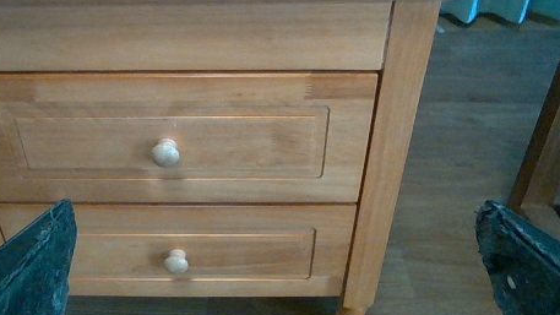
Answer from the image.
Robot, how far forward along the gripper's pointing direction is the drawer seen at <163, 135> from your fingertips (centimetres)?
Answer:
About 29.5 centimetres.
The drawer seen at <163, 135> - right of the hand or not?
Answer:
Nope.
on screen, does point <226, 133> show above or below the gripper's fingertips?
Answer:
Above.
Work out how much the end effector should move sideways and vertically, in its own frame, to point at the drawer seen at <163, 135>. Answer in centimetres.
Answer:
Left 6.7 centimetres / down 17.9 centimetres.
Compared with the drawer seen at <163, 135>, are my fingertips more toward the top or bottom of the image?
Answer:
Bottom.
